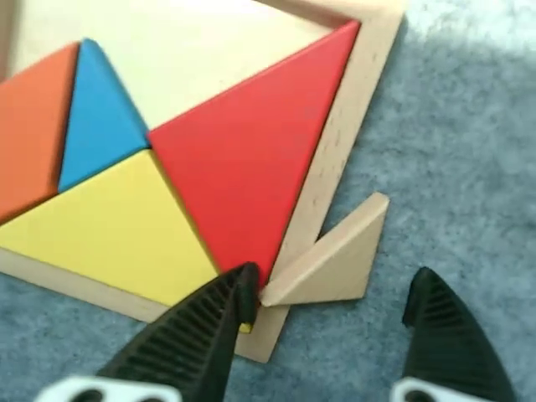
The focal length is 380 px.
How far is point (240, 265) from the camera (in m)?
0.12
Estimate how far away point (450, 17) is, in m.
0.11
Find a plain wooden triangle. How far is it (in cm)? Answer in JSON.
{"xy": [331, 260], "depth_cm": 11.6}
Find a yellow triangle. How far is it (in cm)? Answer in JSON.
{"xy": [118, 227], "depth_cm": 12.2}
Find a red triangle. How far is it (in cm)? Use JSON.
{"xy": [252, 151], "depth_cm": 11.3}
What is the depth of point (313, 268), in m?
0.12
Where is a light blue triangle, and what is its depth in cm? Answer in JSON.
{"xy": [96, 117], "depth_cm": 11.5}
